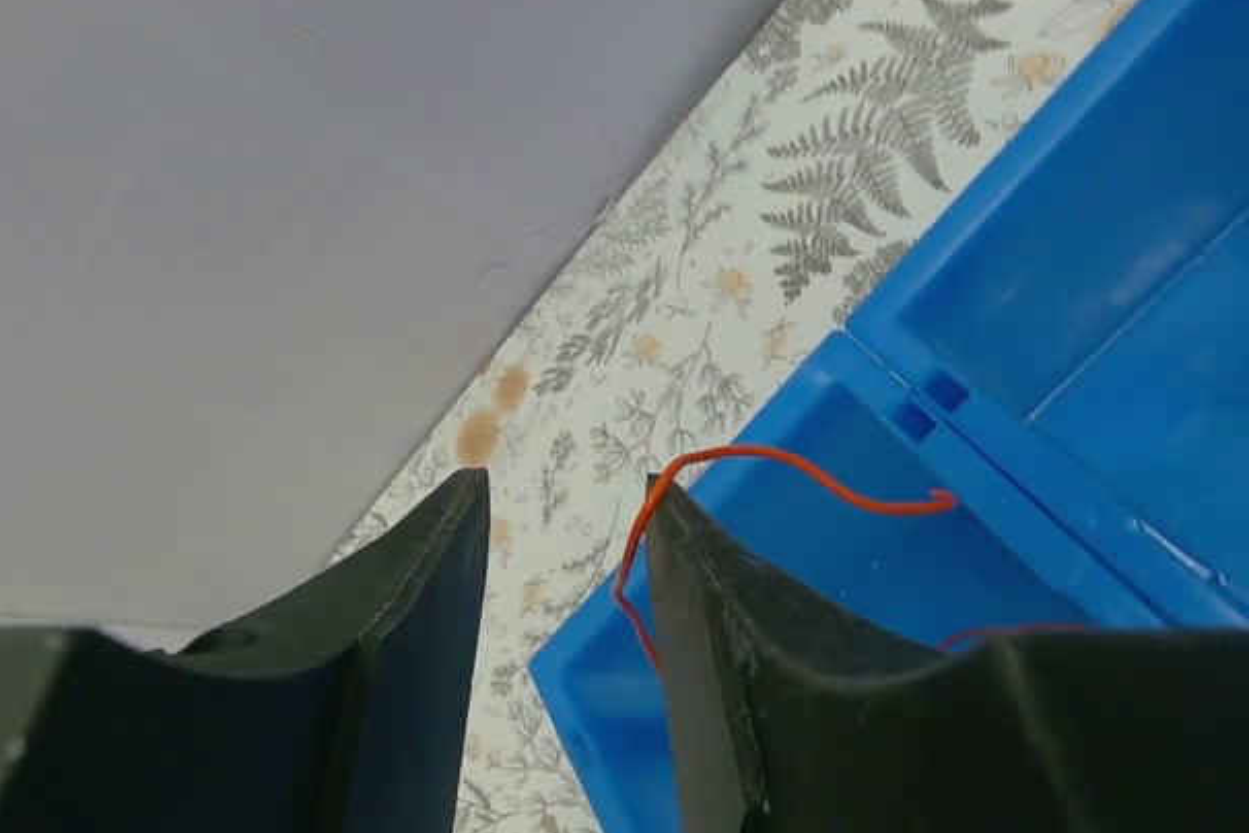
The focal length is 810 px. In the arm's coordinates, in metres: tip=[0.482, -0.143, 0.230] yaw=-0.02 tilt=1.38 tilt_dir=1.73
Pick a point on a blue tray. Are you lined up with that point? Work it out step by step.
Blue tray: at (1068, 314)
Where the gripper would land if lowered straight down: (953, 626)
Error right in the image ≈ 0.065 m
Error up in the image ≈ 0.086 m
Image right, in the arm's axes = (cos(yaw), sin(yaw)) = (cos(-0.02), sin(-0.02)) = (1.000, -0.020)
Image up, in the arm's axes = (-sin(yaw), cos(yaw)) = (0.020, 1.000)
Move = error right * image right + error up * image up = 0.065 * (1.000, -0.020) + 0.086 * (0.020, 1.000) = (0.067, 0.085) m
Target = tip + move = (0.482, -0.143) + (0.067, 0.085) = (0.549, -0.058) m
Length of the move = sqrt(0.067^2 + 0.085^2) = 0.108 m
Lined up (within 0.02 m)? 0.108 >= 0.02, so no
